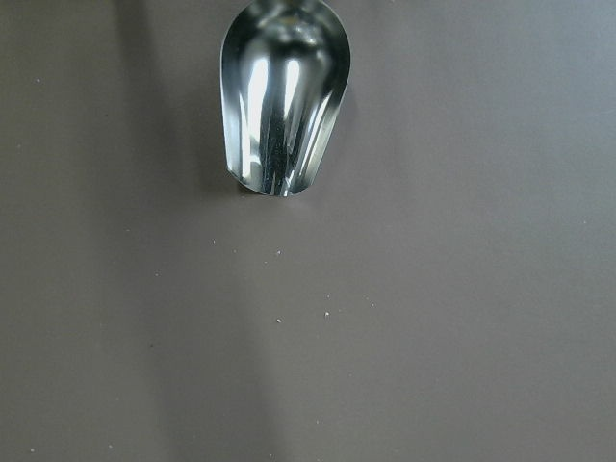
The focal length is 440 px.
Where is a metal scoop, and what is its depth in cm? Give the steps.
Position in the image: (285, 57)
Edges: (221, 98), (341, 98)
Span in the image = 341 - 221 = 120 px
True span ~ 9.0 cm
Depth = focal length * true span / span in the image = 440 * 9.0 / 120 = 33.0 cm
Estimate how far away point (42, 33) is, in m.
0.370
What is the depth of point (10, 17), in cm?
37.1
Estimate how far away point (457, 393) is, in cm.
35.9
